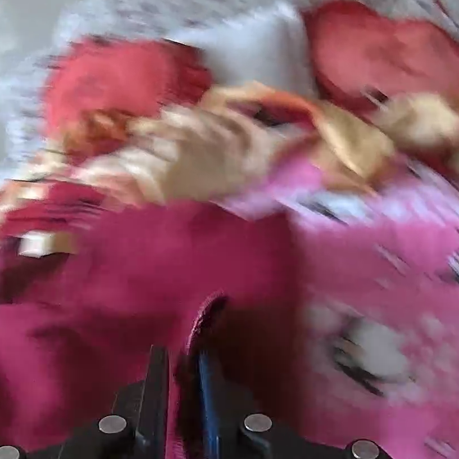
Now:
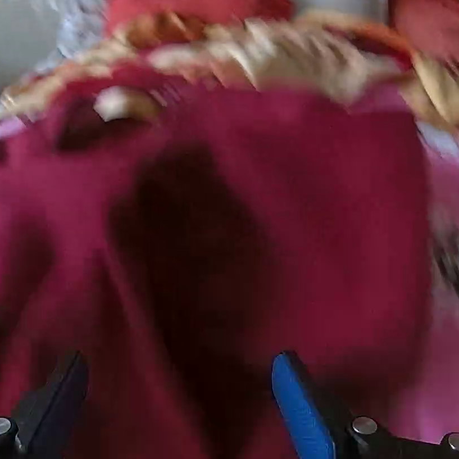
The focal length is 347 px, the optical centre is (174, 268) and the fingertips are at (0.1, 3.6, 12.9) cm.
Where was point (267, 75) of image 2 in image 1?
[170, 181]
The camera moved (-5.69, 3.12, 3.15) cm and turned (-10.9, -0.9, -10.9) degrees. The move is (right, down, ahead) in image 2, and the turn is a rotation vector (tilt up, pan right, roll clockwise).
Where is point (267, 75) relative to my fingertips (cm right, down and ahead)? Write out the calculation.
Match in image 1: (170, 181)
Lens distortion: too large to triangulate
Depth by eye: about 24.7 cm
Right of the camera: about 7.6 cm
Down from the camera: about -15.9 cm
From the fingertips = (right, down, depth) - fingertips = (7.6, -15.9, 24.7) - (0.1, 3.6, 12.9) = (7.5, -19.5, 11.8) cm
Would the fingertips close on that exact spot? no
